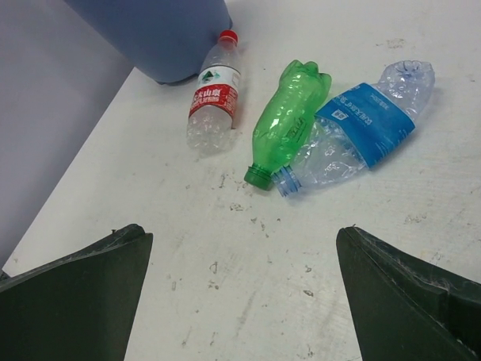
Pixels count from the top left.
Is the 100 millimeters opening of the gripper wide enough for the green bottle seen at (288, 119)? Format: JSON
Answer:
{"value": true}
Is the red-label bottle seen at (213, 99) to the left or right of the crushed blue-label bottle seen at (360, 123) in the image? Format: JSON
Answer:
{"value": "left"}
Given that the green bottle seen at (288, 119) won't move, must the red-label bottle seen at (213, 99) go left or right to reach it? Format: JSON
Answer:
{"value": "right"}
